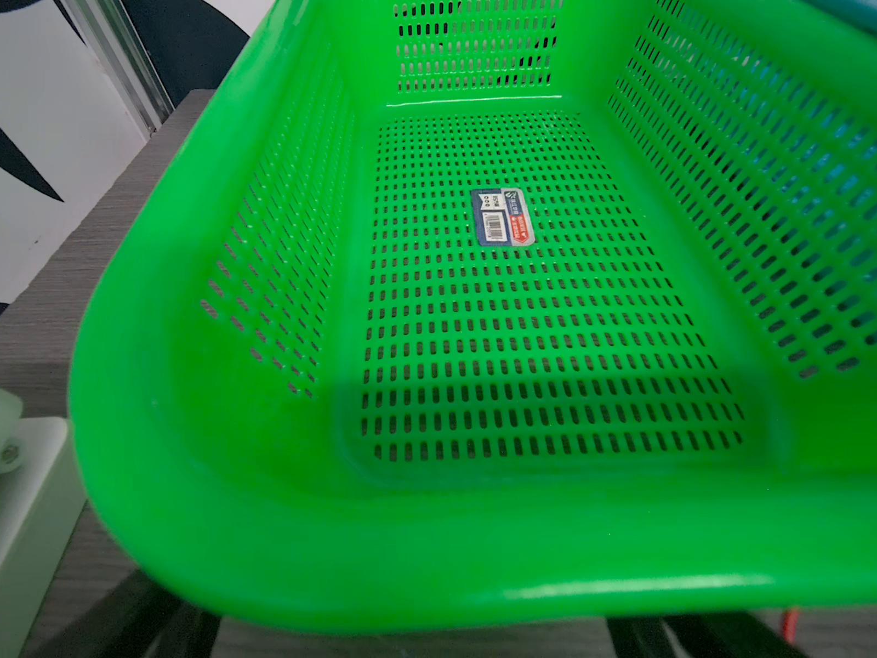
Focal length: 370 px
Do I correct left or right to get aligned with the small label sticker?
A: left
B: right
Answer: B
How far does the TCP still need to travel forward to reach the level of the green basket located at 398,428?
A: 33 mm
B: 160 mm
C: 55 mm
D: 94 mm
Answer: C
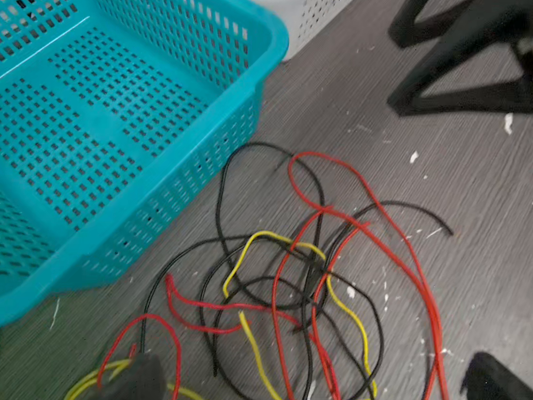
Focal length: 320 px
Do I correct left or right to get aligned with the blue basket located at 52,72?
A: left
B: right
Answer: A
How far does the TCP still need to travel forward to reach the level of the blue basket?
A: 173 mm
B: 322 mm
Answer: B
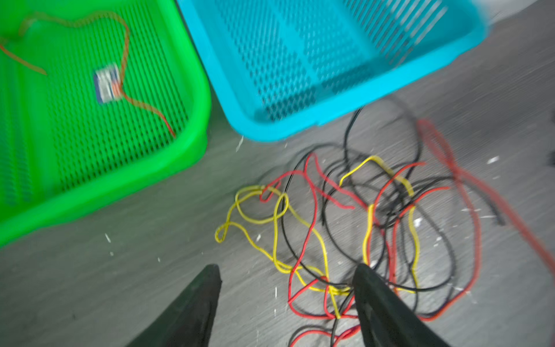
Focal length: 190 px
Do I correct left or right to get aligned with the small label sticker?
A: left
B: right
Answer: A
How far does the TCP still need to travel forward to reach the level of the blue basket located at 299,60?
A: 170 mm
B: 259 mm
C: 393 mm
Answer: B
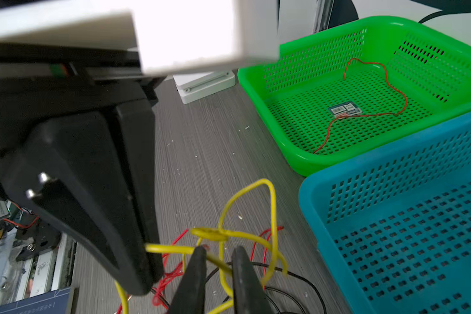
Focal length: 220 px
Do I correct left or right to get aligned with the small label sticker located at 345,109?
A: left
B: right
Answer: B
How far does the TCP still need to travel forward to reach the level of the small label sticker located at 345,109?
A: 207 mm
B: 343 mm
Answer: B
